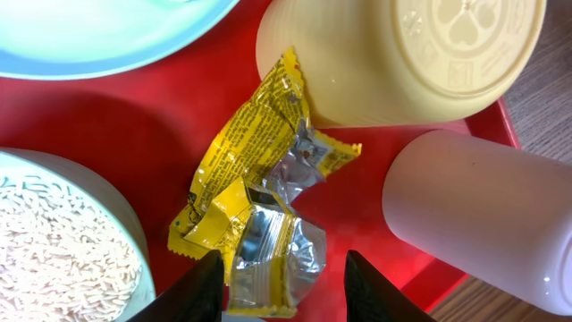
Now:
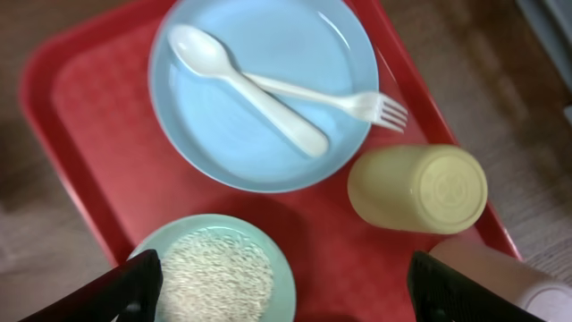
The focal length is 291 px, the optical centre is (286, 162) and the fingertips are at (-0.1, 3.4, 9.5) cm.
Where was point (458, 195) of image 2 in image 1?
[483, 22]
